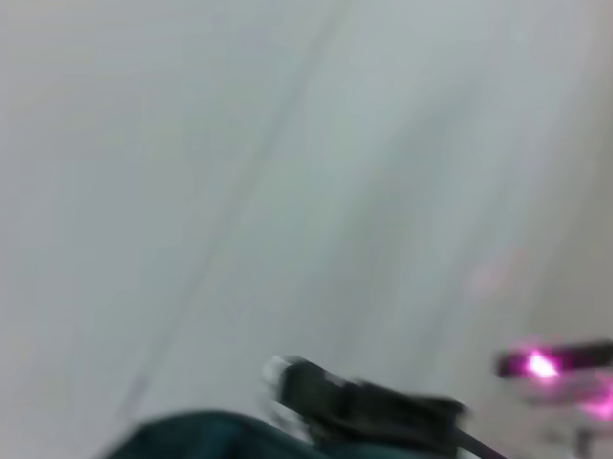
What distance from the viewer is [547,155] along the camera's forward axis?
1.335 metres

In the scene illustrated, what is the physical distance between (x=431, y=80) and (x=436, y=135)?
0.260 feet

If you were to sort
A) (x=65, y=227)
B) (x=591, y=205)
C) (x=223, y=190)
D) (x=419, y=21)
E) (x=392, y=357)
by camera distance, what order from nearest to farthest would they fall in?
(x=65, y=227), (x=223, y=190), (x=419, y=21), (x=392, y=357), (x=591, y=205)

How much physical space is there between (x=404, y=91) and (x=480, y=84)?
0.190 metres

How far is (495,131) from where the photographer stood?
44.21 inches

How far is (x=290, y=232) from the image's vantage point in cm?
79.3

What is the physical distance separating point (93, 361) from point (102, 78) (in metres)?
0.221

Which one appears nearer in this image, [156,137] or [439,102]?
[156,137]

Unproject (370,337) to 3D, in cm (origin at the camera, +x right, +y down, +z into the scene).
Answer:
(7.8, 13.3, 102.2)

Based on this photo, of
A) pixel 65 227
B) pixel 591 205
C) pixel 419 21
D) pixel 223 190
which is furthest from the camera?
pixel 591 205

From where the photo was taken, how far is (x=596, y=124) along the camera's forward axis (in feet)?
4.876

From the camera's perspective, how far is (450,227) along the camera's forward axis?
1.112m

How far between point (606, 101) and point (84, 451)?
1165mm

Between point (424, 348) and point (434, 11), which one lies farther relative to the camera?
point (424, 348)

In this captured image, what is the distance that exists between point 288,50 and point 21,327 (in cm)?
31.4

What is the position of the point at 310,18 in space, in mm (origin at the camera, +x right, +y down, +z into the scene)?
(3, -180, 705)

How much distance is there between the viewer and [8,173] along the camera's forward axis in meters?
0.503

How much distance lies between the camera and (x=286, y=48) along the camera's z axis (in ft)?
2.264

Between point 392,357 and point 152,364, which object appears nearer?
point 152,364

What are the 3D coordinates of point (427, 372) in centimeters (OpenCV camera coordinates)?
(17.6, 21.0, 122.6)

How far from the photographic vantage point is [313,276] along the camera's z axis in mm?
858

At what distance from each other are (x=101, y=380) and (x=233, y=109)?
0.239 meters

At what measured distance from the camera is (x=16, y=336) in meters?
0.554
